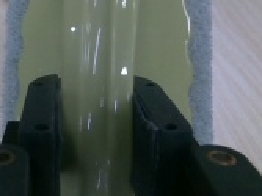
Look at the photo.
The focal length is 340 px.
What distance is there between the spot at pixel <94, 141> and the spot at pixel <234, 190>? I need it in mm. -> about 37 mm
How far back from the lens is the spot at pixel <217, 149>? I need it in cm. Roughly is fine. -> about 8 cm
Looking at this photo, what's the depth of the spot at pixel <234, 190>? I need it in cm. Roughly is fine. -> about 7 cm
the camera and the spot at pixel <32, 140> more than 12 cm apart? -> no
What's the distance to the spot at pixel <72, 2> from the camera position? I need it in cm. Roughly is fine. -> about 9 cm
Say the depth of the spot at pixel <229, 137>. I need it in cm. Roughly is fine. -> about 27 cm
